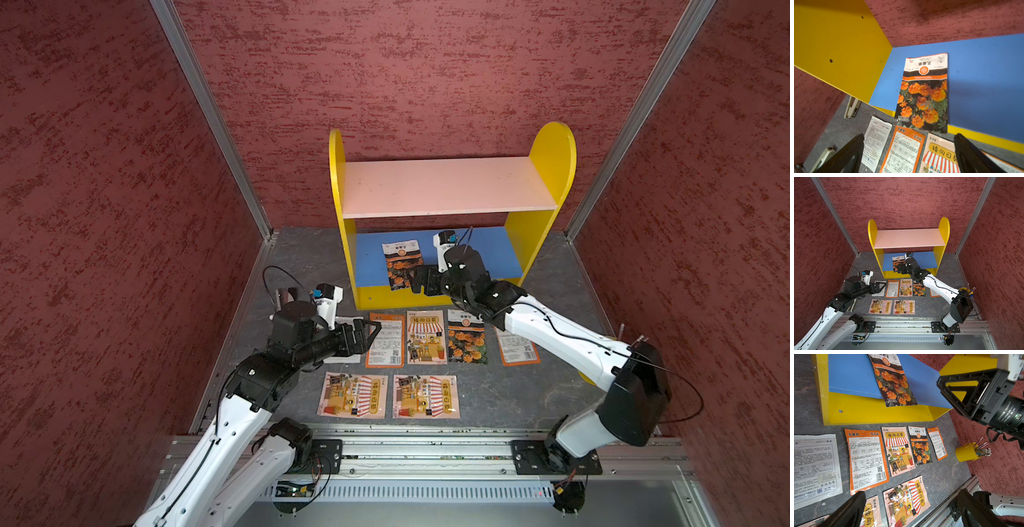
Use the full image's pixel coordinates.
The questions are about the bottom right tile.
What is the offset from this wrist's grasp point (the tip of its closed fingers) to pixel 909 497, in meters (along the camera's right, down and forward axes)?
(-0.001, 0.140, 0.249)

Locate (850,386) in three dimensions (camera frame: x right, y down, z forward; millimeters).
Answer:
(-112, -97, 188)

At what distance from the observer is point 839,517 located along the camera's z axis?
0.217 feet

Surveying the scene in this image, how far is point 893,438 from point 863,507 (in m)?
0.295

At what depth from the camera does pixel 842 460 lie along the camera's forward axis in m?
0.265

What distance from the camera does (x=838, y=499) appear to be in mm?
238

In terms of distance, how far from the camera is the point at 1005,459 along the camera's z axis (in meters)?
0.585

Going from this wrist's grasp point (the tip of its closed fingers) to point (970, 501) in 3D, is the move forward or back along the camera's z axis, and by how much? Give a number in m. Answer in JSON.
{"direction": "back", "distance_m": 0.020}

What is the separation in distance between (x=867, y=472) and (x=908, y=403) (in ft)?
0.732

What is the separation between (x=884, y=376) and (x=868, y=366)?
0.125 ft

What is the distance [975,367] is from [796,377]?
606 mm

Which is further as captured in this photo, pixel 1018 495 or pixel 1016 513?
pixel 1018 495

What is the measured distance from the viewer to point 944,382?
0.522ft

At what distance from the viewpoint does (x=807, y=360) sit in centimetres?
29.1

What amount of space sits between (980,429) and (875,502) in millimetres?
756

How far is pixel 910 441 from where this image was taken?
0.432 m

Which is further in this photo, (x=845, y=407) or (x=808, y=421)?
(x=845, y=407)

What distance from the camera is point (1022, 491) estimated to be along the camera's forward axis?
1.772ft

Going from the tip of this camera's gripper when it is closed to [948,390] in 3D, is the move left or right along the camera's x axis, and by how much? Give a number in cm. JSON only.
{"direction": "right", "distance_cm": 6.2}

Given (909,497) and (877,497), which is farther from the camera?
(909,497)

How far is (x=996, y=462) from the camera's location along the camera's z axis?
24.31 inches

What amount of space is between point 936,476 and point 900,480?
20.3cm

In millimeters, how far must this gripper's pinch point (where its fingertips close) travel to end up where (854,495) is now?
51

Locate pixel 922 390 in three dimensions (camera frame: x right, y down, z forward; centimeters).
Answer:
(5.1, -16.9, 35.0)

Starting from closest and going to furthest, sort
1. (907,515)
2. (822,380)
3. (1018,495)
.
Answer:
(822,380)
(907,515)
(1018,495)

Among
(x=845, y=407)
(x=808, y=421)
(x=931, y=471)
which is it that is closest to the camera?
(x=808, y=421)

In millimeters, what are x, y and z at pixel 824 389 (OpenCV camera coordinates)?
(-144, -82, 168)
